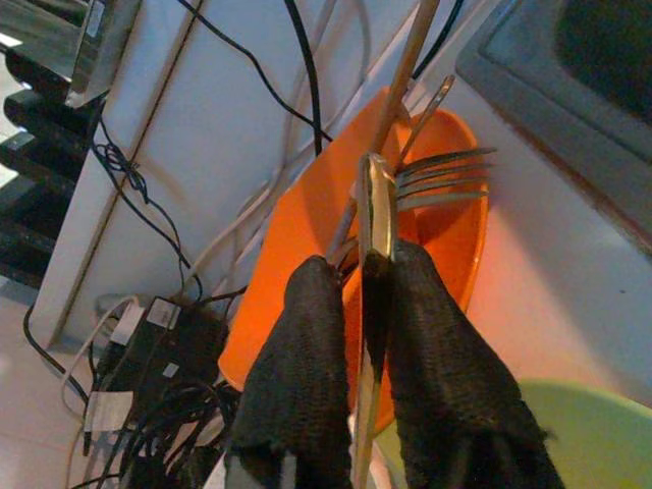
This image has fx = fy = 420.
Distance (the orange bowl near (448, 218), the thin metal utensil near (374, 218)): 14cm.
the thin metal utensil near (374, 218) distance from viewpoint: 9cm.
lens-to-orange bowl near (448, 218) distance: 22cm.
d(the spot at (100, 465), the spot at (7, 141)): 43cm.
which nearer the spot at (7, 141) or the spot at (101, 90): The spot at (101, 90).
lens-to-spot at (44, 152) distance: 49cm.
